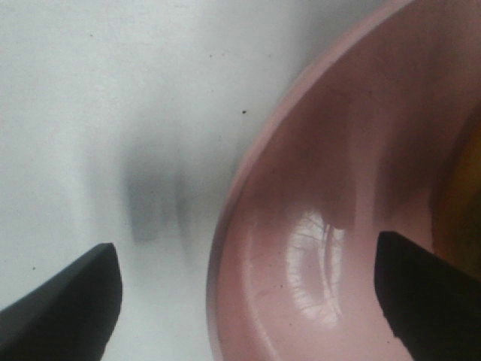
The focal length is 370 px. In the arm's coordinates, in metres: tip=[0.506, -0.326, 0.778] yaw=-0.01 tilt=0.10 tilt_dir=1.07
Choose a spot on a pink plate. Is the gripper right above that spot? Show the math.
Pink plate: at (301, 249)
Spot straight below the gripper: (238, 243)
Error right in the image ≈ 0.023 m
Error up in the image ≈ -0.003 m
Image right, in the arm's axes = (cos(yaw), sin(yaw)) = (cos(-0.01), sin(-0.01)) = (1.000, -0.010)
Image up, in the arm's axes = (-sin(yaw), cos(yaw)) = (0.010, 1.000)
Move = error right * image right + error up * image up = 0.023 * (1.000, -0.010) + (-0.003) * (0.010, 1.000) = (0.023, -0.003) m
Target = tip + move = (0.506, -0.326) + (0.023, -0.003) = (0.529, -0.329) m
Distance to move = sqrt(0.023^2 + (-0.003)^2) = 0.023 m
Lined up (within 0.02 m)? 0.023 >= 0.02, so no
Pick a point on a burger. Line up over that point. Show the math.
Burger: at (463, 195)
Spot straight below the gripper: (238, 243)
Error right in the image ≈ 0.074 m
Error up in the image ≈ 0.021 m
Image right, in the arm's axes = (cos(yaw), sin(yaw)) = (cos(-0.01), sin(-0.01)) = (1.000, -0.010)
Image up, in the arm's axes = (-sin(yaw), cos(yaw)) = (0.010, 1.000)
Move = error right * image right + error up * image up = 0.074 * (1.000, -0.010) + 0.021 * (0.010, 1.000) = (0.074, 0.020) m
Target = tip + move = (0.506, -0.326) + (0.074, 0.020) = (0.580, -0.306) m
Distance to move = sqrt(0.074^2 + 0.020^2) = 0.077 m
Already lined up (within 0.02 m)? 0.077 >= 0.02, so no
